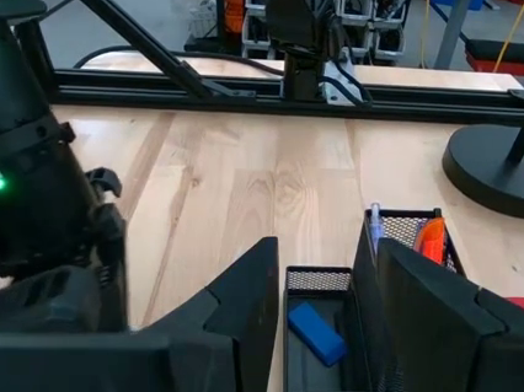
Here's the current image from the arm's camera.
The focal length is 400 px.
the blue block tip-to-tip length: 51 mm.
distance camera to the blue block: 298 mm.
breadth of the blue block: 24 mm.
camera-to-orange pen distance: 242 mm.
